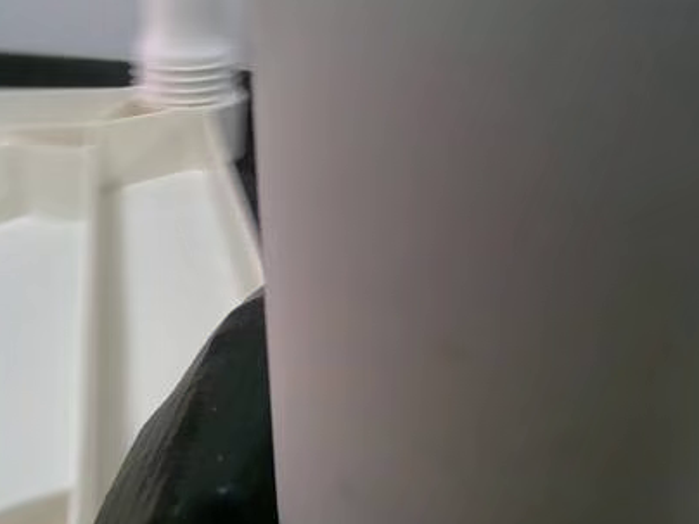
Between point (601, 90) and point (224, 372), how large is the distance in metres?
0.043

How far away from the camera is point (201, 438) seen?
0.062 meters

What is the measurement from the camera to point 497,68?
43 millimetres

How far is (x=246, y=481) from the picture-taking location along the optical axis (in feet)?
0.193

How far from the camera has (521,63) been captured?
0.141 feet

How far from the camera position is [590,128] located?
44 millimetres

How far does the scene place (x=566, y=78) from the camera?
4.3 centimetres

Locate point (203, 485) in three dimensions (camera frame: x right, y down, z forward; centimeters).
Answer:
(-1.2, 1.8, 5.9)

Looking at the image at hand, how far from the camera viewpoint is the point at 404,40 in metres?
0.044

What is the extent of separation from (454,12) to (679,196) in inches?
0.77

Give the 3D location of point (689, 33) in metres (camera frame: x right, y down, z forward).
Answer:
(0.021, -0.014, 0.041)

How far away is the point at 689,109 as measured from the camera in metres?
0.043

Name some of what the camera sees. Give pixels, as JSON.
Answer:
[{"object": "white table leg", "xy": [570, 211]}]

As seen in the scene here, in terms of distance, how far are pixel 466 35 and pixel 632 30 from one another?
0.033 feet

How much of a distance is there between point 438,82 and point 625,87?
1.2cm
